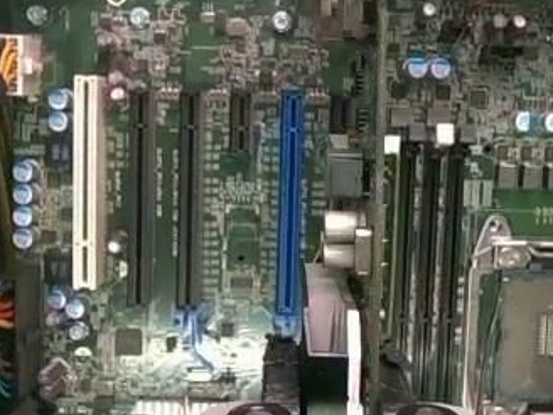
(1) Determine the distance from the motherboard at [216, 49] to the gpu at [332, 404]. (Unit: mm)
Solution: 179 millimeters.
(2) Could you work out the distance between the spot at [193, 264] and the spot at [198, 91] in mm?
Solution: 72 millimeters.
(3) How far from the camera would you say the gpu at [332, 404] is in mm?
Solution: 130 millimeters.
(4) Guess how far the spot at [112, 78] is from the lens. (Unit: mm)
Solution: 265 millimeters.
